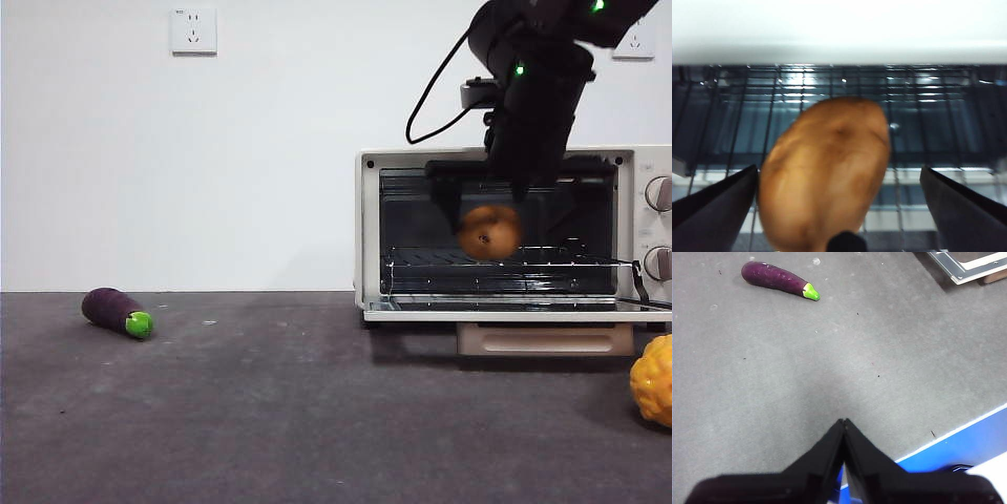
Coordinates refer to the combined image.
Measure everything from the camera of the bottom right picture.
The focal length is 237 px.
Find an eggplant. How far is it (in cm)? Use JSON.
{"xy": [779, 279], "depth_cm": 44.8}
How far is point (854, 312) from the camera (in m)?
0.44
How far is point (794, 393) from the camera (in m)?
0.37
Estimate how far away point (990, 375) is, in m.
0.36
